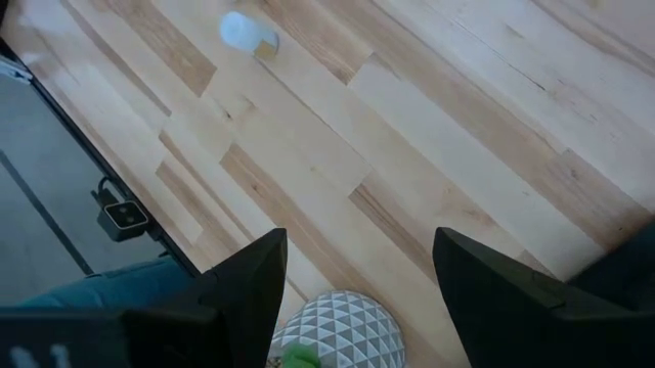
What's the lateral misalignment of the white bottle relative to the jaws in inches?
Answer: Left by 3.7 inches.
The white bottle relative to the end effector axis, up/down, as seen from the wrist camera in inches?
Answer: Up by 3.2 inches.
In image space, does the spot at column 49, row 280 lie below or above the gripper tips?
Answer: Below.
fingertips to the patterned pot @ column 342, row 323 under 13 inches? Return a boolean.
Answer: True
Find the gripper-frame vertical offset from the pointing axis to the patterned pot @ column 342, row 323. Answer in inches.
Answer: Down by 6.6 inches.
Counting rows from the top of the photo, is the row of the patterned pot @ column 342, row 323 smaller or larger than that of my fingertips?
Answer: Larger.
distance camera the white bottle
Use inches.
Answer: About 12.7 inches.
